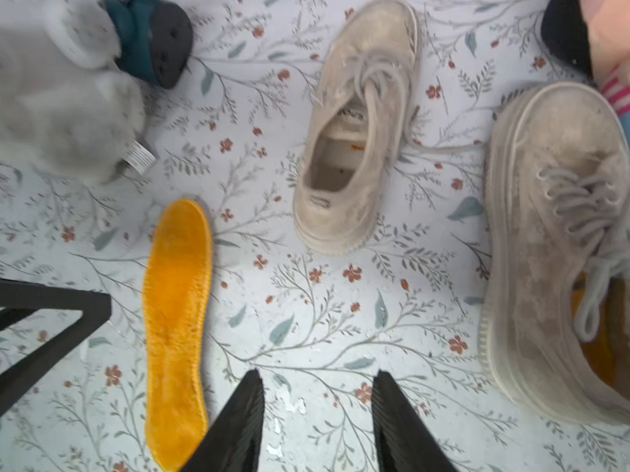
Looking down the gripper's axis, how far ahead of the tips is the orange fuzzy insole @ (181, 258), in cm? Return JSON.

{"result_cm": 18.0}

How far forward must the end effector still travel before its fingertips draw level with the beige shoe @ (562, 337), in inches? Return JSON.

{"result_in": 2.4}

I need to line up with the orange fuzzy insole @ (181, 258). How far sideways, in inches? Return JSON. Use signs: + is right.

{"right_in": -5.6}

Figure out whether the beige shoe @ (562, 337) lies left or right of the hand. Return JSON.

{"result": "right"}

